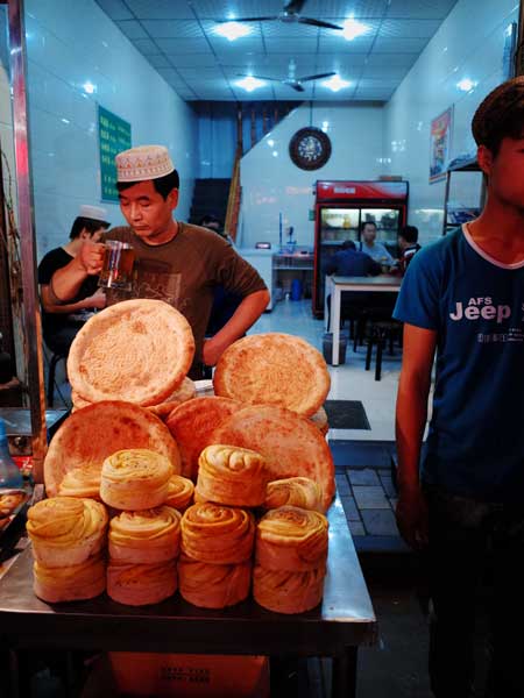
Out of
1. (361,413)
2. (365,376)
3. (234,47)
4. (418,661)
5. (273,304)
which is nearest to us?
(418,661)

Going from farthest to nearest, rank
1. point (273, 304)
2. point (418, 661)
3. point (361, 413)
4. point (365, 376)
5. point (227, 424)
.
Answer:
point (273, 304) → point (365, 376) → point (361, 413) → point (418, 661) → point (227, 424)

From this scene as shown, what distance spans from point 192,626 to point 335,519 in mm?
423

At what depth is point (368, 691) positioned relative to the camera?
2.03 m

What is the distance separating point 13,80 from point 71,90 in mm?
4990

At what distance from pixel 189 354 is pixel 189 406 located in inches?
5.2

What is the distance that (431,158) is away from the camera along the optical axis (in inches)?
304

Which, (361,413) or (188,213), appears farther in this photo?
(188,213)

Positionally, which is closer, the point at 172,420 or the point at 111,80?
the point at 172,420

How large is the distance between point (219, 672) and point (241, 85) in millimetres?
10900

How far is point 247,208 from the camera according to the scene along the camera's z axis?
1328cm

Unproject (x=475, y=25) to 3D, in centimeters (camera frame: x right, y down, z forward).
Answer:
(221, -335, 588)

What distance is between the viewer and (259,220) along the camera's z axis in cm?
1332

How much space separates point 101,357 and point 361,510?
2.23 metres

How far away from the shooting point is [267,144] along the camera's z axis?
12844mm

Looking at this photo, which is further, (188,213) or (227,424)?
(188,213)

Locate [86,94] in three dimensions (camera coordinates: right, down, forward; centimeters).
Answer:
(-186, -271, 605)

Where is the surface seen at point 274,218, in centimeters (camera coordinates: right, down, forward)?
(29, -306, 1328)

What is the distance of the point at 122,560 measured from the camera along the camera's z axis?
3.29ft

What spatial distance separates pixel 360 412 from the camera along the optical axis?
5.05 metres

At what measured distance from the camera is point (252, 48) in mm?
8086

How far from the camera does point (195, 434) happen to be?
4.25 ft

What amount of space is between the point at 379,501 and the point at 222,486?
2.49m
